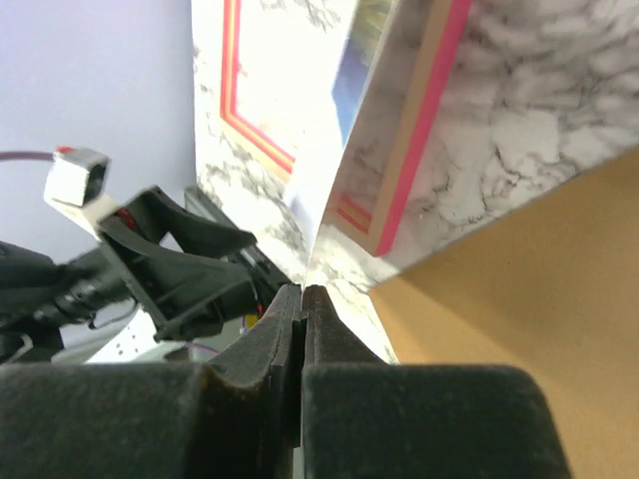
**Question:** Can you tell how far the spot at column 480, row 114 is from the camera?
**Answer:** Approx. 10.0 in.

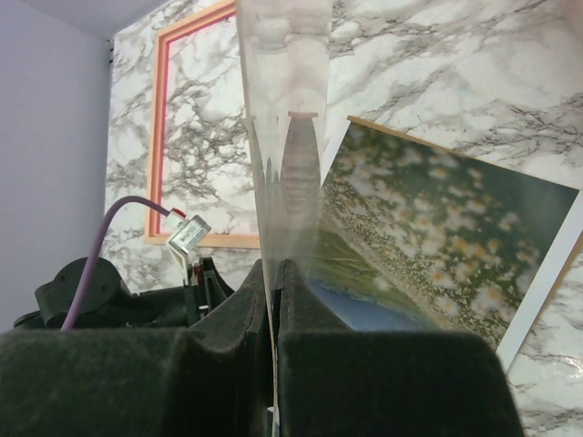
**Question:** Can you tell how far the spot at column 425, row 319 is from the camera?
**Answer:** Approx. 16.6 in.

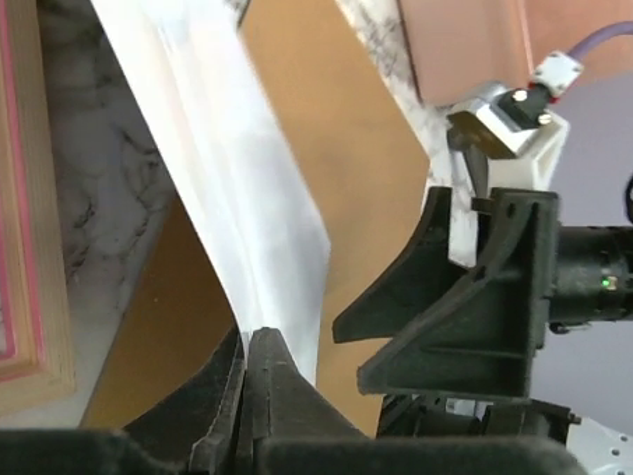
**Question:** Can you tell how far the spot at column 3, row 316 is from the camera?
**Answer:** Approx. 8.9 in.

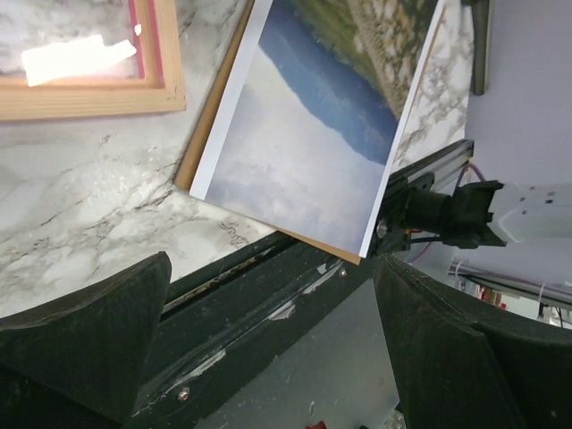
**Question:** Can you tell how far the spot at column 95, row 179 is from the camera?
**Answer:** Approx. 8.5 in.

